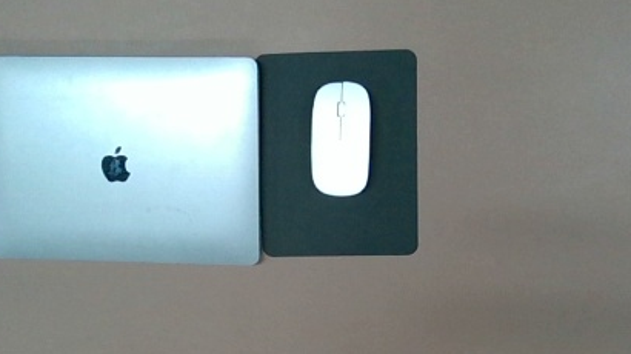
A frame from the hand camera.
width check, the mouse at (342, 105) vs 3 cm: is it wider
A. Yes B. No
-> A
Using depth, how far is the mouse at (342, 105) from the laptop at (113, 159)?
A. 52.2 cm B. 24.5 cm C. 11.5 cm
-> B
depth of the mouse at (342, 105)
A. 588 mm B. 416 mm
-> A
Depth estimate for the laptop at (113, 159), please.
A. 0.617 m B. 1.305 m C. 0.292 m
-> A
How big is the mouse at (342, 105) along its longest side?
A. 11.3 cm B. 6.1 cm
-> A
